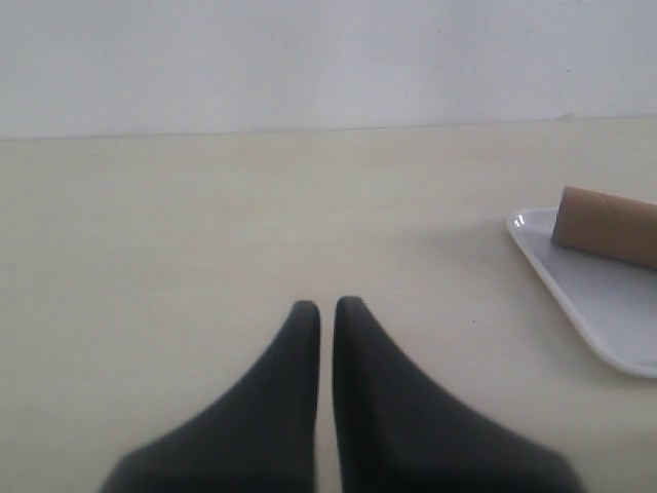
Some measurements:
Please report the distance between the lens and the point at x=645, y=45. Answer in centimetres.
~64.3 cm
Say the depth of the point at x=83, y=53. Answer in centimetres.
~61.9 cm
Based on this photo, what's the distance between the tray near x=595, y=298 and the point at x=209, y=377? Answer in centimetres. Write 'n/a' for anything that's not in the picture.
~28.9 cm
